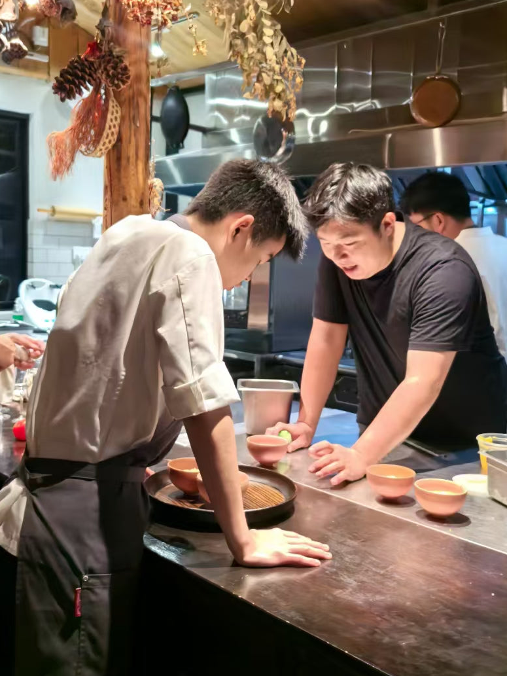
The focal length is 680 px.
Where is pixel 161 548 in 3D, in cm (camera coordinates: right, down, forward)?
(-20, 45, 148)

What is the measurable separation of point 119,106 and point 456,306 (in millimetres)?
1315

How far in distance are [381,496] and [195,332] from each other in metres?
0.78

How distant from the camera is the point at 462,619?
122 centimetres

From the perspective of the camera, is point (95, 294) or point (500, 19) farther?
point (500, 19)

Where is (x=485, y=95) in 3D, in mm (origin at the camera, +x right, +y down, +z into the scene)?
(1255, -1317, 3685)

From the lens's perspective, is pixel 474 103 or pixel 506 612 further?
pixel 474 103

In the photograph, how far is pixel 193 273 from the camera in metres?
1.30

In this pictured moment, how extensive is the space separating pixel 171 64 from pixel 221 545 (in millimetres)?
5312

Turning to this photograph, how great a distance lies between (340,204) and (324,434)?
3.45 feet

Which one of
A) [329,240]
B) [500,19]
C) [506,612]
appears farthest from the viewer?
[500,19]

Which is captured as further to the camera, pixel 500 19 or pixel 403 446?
pixel 500 19

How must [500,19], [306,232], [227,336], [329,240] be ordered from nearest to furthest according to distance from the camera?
[306,232] < [329,240] < [500,19] < [227,336]

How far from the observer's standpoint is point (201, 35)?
5.61 meters

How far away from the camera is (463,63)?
12.7 ft

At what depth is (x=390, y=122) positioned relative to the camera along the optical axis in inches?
158

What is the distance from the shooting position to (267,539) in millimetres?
1444

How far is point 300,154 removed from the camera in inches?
173

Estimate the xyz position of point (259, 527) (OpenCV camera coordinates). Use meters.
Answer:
(0.01, 0.43, 1.58)

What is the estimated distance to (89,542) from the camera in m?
1.40

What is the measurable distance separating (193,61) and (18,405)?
415cm

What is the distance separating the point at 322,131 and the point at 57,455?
3.49m

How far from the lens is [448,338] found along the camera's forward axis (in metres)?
2.11
